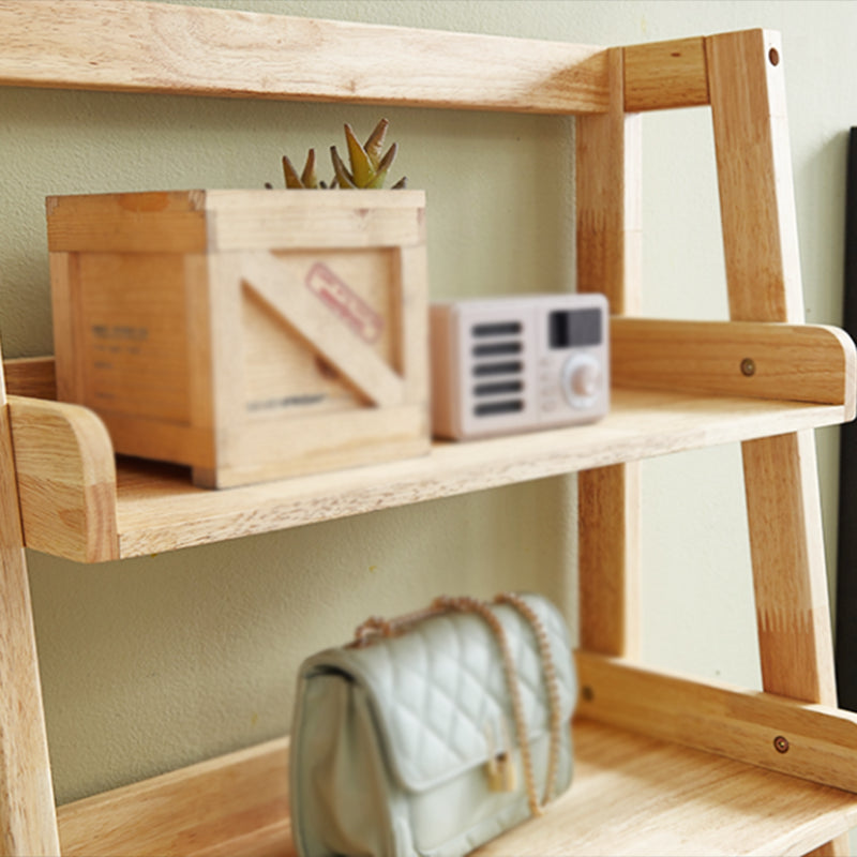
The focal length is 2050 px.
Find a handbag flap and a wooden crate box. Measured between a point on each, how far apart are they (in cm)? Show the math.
Handbag flap: at (454, 688), depth ≈ 149.2 cm
Wooden crate box: at (246, 325), depth ≈ 123.4 cm
Difference in the image plane ≈ 28.2 cm
Depth difference = 149.2 − 123.4 = 25.8 cm
Distance = √(difference in the image plane² + depth difference²) = √(28.2² + 25.8²) = 38.2 cm
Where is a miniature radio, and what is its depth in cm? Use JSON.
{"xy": [519, 364], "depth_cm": 140.6}
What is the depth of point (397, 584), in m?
1.662
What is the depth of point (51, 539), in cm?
118.1
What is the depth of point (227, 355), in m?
1.221
